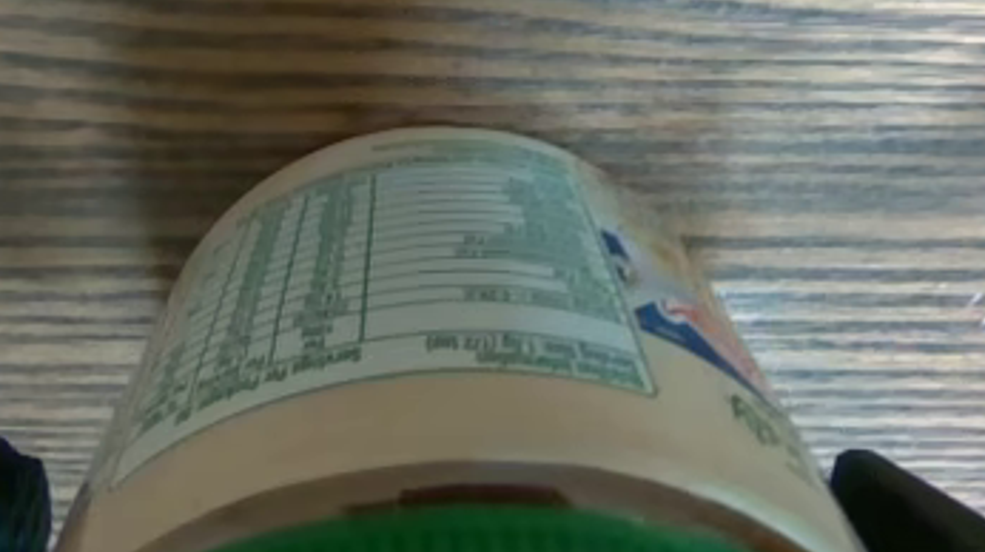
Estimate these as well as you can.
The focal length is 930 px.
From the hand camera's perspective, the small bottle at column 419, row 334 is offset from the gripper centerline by 0.030 meters up.
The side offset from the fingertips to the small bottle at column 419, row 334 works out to 0.001 meters right.
